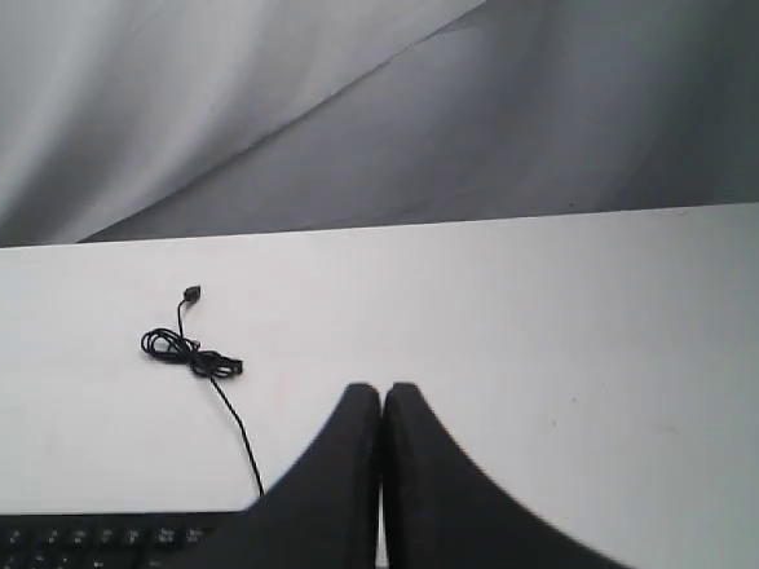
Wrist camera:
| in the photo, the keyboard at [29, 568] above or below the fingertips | Below. |
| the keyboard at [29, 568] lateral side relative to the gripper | Left. |
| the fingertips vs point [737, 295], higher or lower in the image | Lower. |
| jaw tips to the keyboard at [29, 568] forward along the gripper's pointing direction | 22.3 centimeters. |
